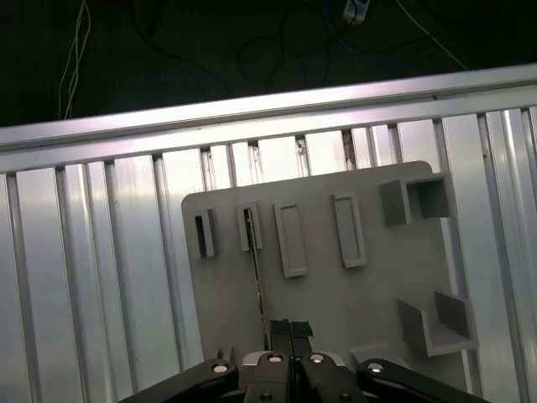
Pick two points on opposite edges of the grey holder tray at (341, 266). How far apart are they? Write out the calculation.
True size ≈ 20.5 cm
Edges: (197, 309), (447, 273)
Size in pixels = √((447 - 197)² + (309 - 273)²) = 253 px
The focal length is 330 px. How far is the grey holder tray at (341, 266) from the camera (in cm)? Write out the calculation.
Depth = focal length × true size / size in pixels = 330 × 20.5 / 253 = 26.7 cm
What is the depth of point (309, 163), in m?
0.278
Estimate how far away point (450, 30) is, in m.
1.141
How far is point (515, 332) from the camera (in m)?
0.280
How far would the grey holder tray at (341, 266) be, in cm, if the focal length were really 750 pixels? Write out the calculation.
Depth = focal length × true size / size in pixels = 750 × 20.5 / 253 = 60.8 cm
